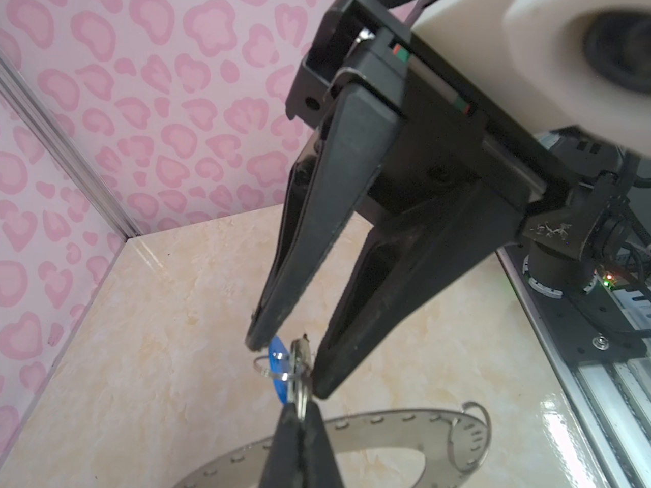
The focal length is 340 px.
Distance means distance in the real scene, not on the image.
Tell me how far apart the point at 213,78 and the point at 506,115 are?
58.5 centimetres

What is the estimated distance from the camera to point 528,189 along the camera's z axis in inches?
4.65

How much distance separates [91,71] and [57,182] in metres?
0.22

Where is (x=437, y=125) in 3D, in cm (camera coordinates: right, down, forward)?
(3.3, -3.4, 10.5)

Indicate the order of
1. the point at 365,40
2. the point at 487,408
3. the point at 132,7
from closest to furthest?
the point at 365,40, the point at 487,408, the point at 132,7

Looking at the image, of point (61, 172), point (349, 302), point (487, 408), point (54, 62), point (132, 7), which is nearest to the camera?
point (349, 302)

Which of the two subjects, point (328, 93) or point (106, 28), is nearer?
point (328, 93)

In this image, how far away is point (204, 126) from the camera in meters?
0.64

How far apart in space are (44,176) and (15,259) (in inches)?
6.35

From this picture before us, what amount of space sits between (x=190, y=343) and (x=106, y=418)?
0.14m

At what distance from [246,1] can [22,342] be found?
2.074 ft

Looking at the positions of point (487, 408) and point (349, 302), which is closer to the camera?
point (349, 302)

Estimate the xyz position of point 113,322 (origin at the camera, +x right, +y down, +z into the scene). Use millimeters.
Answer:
(-379, 129, 585)

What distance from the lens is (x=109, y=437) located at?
17.38 inches

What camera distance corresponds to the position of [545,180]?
4.82 inches

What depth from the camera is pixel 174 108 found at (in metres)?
0.61

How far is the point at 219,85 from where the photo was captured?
590mm

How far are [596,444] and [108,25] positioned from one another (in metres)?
0.80

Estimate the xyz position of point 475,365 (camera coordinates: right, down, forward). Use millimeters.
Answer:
(163, 124, 399)

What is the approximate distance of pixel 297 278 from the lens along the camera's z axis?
0.338 feet

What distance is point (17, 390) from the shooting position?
0.51 metres

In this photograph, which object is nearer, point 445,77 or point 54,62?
point 445,77

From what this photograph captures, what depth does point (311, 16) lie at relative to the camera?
528 millimetres
